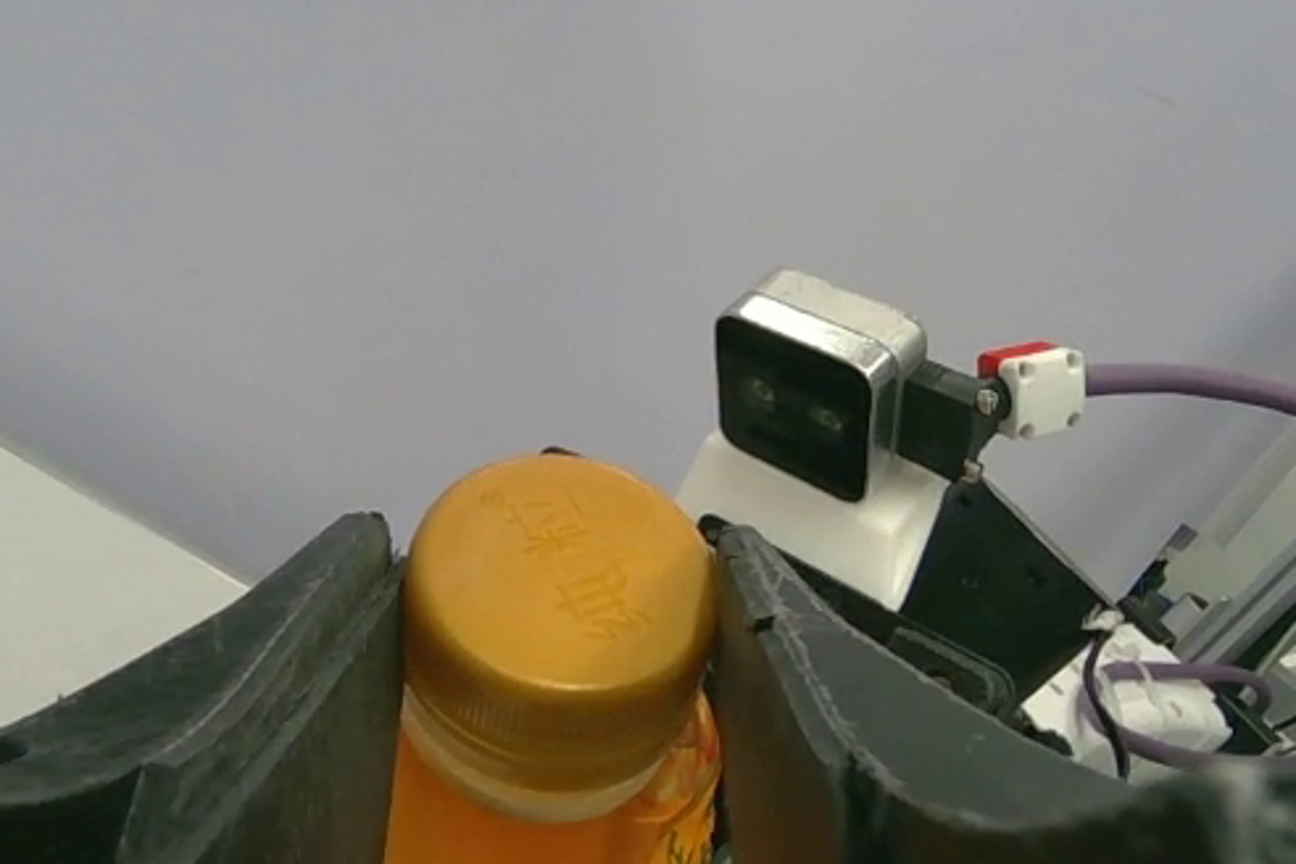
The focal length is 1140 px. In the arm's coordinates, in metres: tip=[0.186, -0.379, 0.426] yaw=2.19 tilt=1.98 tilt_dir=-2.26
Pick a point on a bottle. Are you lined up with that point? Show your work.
Bottle: at (557, 596)
Spot straight below the gripper: (555, 544)
Gap right in the picture ≈ -0.001 m
Gap up in the picture ≈ -0.017 m
Picture right, in the arm's axes = (cos(yaw), sin(yaw)) = (cos(2.19), sin(2.19)) = (-0.580, 0.814)
Picture up, in the arm's axes = (-sin(yaw), cos(yaw)) = (-0.814, -0.580)
Move = gap right × picture right + gap up × picture up = -0.001 × (-0.580, 0.814) + (-0.017) × (-0.814, -0.580) = (0.014, 0.009) m
Goal = tip + move = (0.186, -0.379) + (0.014, 0.009) = (0.200, -0.370) m
Length of the move = √(0.014² + 0.009²) = 0.017 m
Lined up (within 0.02 m)? 0.017 < 0.02, so yes
